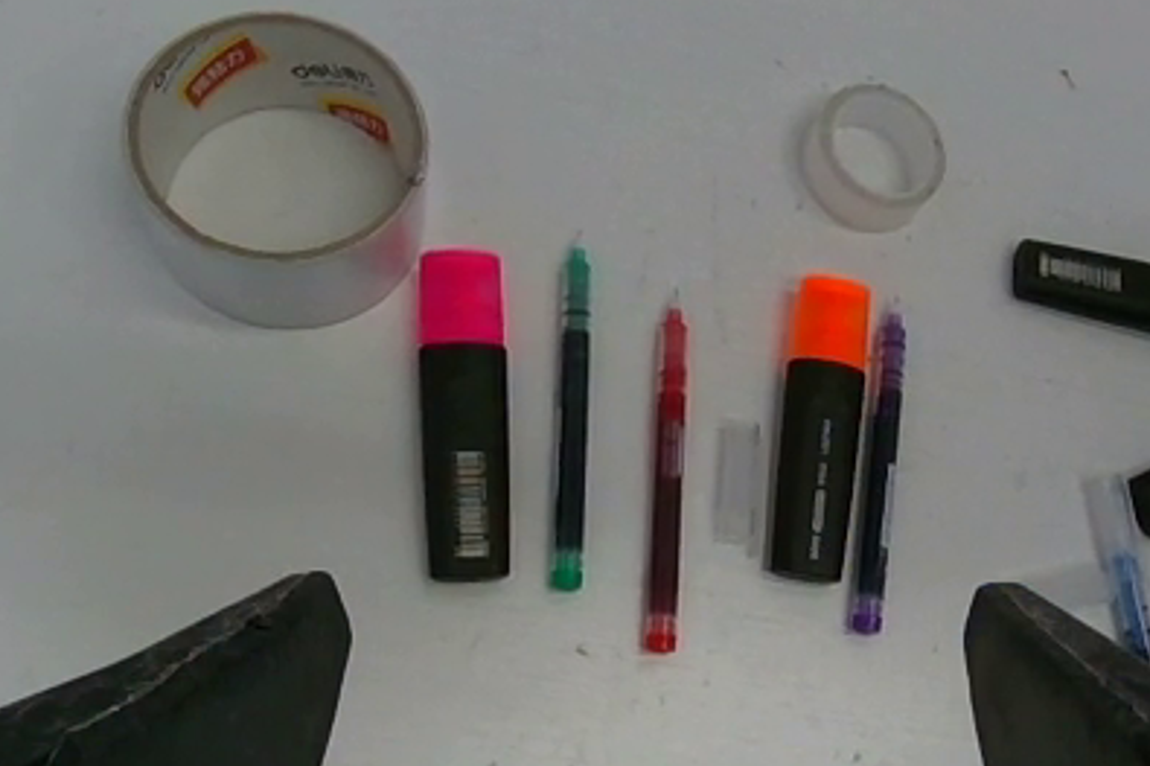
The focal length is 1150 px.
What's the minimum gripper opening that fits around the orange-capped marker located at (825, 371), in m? 0.026 m
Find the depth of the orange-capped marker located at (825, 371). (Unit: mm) 382 mm
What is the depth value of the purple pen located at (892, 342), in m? 0.403 m
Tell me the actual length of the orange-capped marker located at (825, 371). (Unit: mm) 104 mm
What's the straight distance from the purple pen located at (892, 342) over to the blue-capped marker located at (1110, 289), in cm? 9.0 cm
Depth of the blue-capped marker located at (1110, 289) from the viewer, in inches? 16.7 in
